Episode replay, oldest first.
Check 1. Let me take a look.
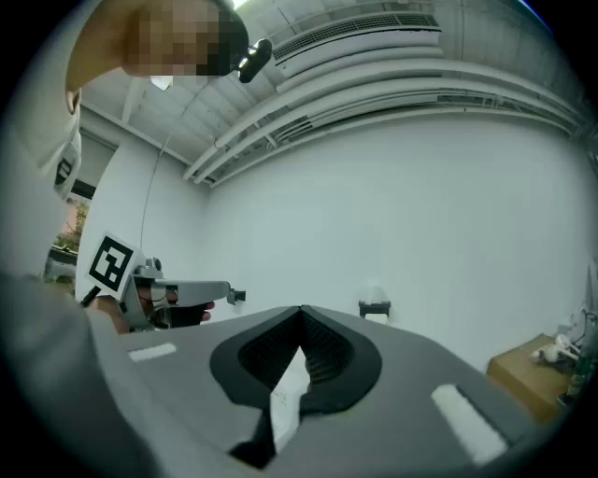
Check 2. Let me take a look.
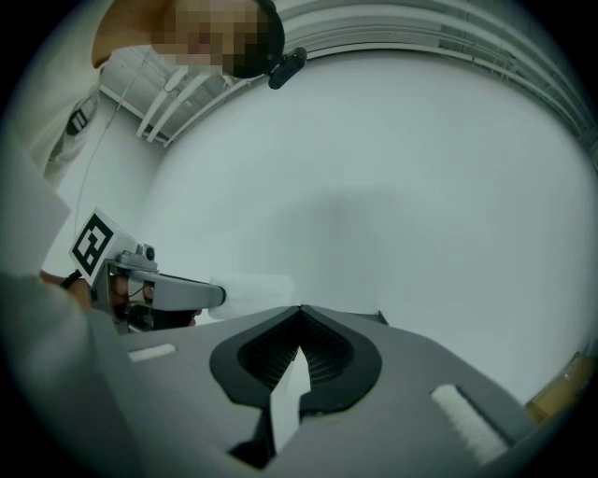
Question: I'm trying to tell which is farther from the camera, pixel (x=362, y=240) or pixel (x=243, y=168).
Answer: Pixel (x=243, y=168)

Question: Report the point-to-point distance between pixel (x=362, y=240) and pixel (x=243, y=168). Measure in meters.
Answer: 0.471 meters

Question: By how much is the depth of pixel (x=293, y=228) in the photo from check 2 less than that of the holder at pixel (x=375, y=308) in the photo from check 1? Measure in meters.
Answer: 0.298 meters

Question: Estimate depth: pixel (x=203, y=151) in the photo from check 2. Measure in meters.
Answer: 0.689 meters

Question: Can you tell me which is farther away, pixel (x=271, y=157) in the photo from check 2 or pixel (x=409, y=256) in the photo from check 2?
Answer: Pixel (x=271, y=157) in the photo from check 2

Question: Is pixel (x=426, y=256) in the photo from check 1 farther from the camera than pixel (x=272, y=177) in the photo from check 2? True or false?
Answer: True

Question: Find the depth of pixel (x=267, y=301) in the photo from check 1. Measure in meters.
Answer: 1.068 meters

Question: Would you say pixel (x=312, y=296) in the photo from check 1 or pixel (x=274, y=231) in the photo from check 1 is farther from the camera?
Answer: Pixel (x=274, y=231) in the photo from check 1

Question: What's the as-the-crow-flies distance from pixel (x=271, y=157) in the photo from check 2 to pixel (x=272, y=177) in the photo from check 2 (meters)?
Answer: 0.088 meters

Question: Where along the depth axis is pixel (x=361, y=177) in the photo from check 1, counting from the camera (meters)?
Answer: 0.937 meters

